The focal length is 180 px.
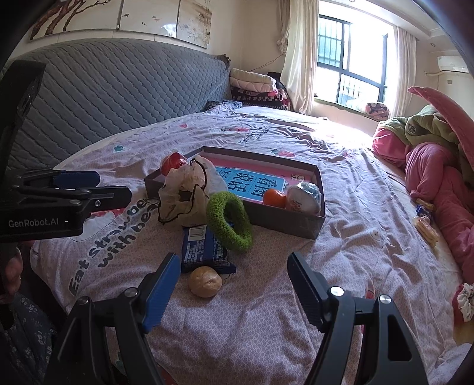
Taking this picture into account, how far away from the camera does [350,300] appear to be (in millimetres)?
63

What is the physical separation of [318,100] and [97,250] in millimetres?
3058

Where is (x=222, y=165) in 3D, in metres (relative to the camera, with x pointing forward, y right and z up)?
(0.433, -0.033, 0.102)

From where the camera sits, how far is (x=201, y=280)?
16.3 centimetres

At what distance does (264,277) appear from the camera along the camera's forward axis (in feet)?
0.622

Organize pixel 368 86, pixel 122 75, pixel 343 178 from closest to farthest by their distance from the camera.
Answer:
pixel 343 178
pixel 122 75
pixel 368 86

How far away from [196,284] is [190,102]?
52.27 inches

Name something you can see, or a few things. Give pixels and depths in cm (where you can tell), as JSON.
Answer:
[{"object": "shallow grey box", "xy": [284, 222], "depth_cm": 23.9}, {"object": "green ring", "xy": [230, 220]}, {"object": "wrapped snack", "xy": [305, 199], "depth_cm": 21.6}, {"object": "walnut", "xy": [205, 282], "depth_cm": 16.3}, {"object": "blue packet", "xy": [201, 247], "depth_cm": 19.6}, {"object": "grey quilted headboard", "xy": [104, 103], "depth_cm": 56.0}]

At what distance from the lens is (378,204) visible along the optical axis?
335 millimetres

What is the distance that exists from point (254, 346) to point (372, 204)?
392 mm

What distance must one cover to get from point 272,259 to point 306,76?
9.086 ft

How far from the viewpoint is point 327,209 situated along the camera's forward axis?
298 mm

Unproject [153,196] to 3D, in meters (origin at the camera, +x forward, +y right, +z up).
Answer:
(0.305, -0.149, 0.020)

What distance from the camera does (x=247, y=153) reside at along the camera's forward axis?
440 mm

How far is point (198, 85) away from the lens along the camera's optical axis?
116.9 cm

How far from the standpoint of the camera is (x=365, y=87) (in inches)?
85.91

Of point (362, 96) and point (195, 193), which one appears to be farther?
point (362, 96)

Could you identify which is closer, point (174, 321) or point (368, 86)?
point (174, 321)
